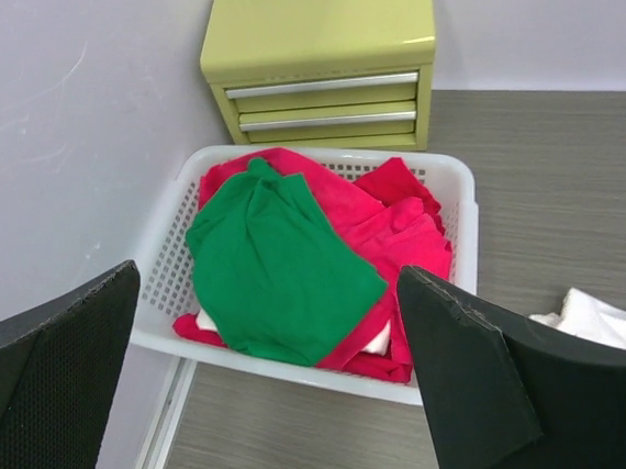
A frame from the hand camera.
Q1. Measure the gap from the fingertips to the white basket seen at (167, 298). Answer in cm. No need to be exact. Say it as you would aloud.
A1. thirty-nine centimetres

